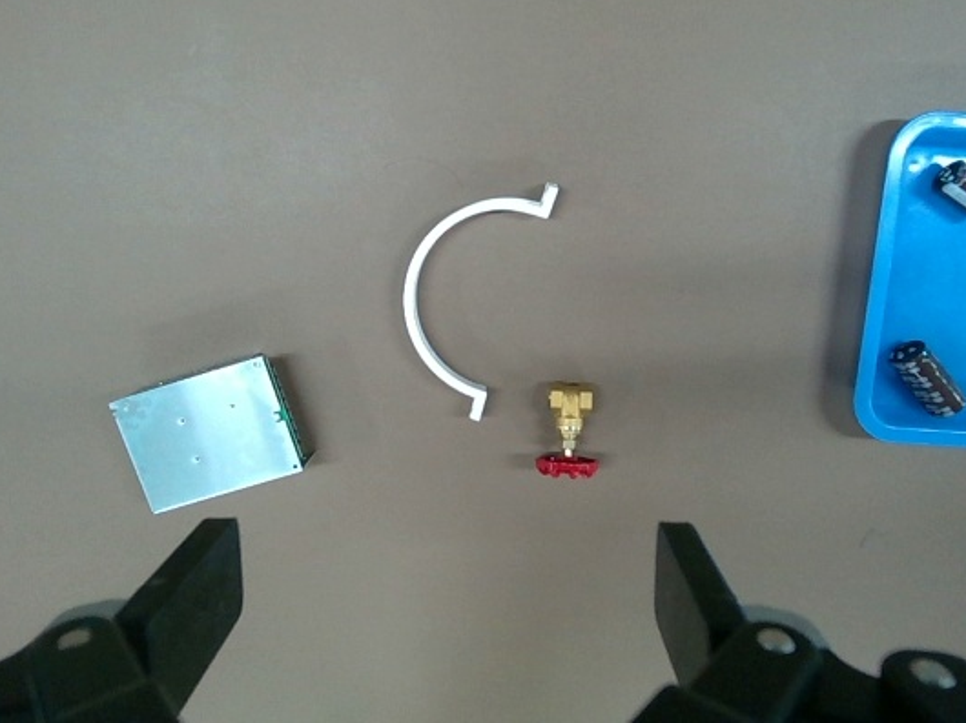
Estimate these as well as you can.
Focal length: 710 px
How far are the pincers' tips from the white curved plastic clip in inches? Reply in plain English.

About 16.1in.

